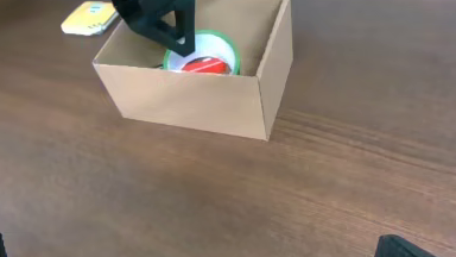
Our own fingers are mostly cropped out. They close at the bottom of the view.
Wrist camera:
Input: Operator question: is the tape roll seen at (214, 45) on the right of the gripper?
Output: Yes
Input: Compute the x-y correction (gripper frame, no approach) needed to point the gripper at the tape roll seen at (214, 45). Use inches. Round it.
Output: Right by 1 inch / down by 2 inches
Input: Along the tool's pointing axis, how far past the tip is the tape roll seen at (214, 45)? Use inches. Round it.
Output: 15 inches
